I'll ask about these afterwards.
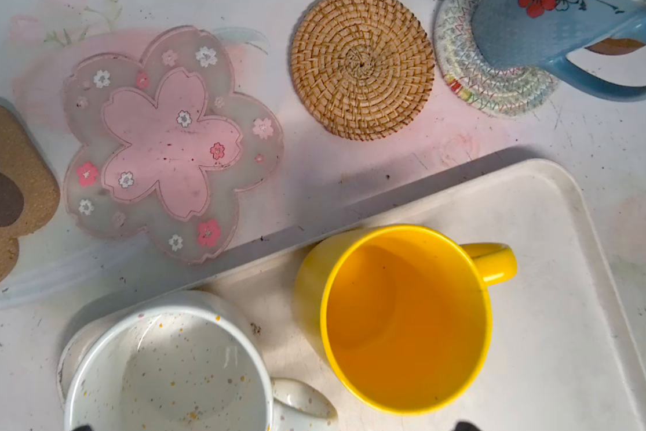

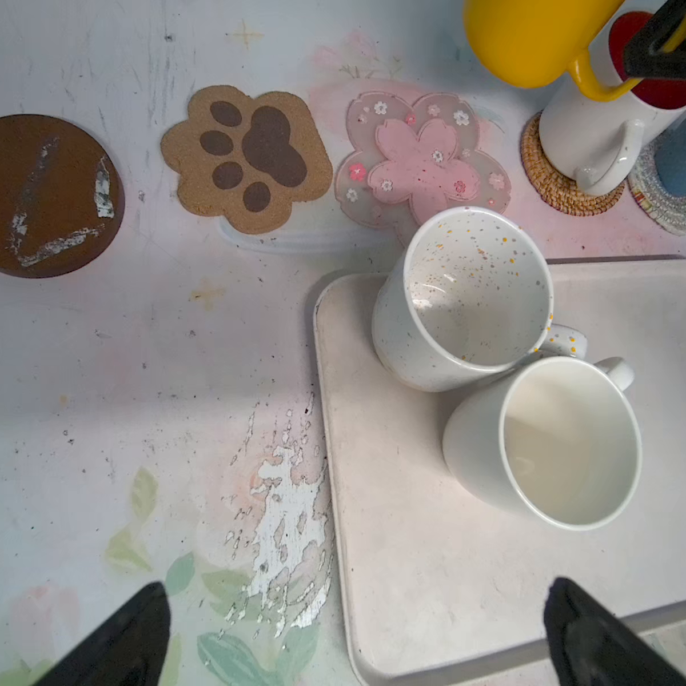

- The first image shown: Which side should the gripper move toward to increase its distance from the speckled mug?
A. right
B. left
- A.
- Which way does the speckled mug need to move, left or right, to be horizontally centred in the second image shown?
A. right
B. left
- B.
